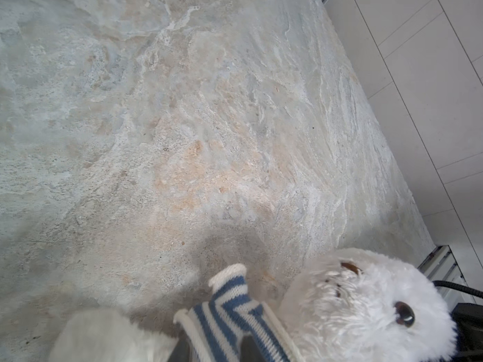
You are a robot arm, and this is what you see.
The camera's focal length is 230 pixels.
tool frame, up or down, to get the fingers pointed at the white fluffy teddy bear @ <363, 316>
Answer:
It's down in the gripper's frame.
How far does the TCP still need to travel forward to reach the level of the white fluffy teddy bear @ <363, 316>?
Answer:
About 44 millimetres, forward only.
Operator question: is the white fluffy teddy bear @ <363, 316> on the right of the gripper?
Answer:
yes
